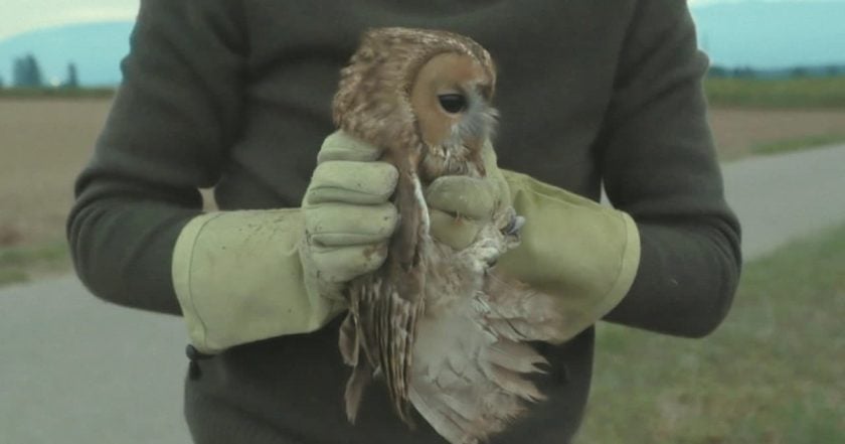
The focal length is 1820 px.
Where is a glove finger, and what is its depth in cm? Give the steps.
Location: (350, 224)
Edges: (305, 226), (397, 219)
Apparent size = sqrt((397 - 305)^2 + (226 - 219)^2) = 92 px
True size: about 7.5 cm
Depth = focal length * true size / apparent size = 1820 * 7.5 / 92 = 148.4 cm
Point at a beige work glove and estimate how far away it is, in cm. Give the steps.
Location: (285, 258)
Edges: (186, 322), (395, 175)
Apparent size = sqrt((395 - 186)^2 + (322 - 175)^2) = 256 px
True size: about 23.5 cm
Depth = focal length * true size / apparent size = 1820 * 23.5 / 256 = 167.1 cm
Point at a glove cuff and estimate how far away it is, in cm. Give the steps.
Location: (244, 280)
Edges: (174, 250), (335, 314)
Apparent size = sqrt((335 - 174)^2 + (314 - 250)^2) = 173 px
True size: about 16.2 cm
Depth = focal length * true size / apparent size = 1820 * 16.2 / 173 = 170.4 cm
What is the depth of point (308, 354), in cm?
186.6
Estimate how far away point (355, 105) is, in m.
1.480
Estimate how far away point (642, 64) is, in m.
1.932
